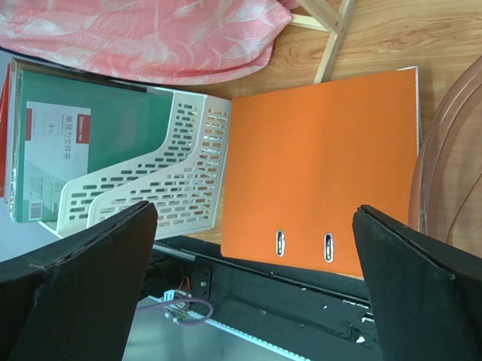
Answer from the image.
[request] Tell me how much farther the gripper must advance to line up with the orange binder @ x=324, y=138. Use centimetres.
[reply] 28.3
[request] Which way, and how far, should the hand shift sideways to be centered on the orange binder @ x=324, y=138? Use centimetres. Count right as positive.
[reply] 10.8
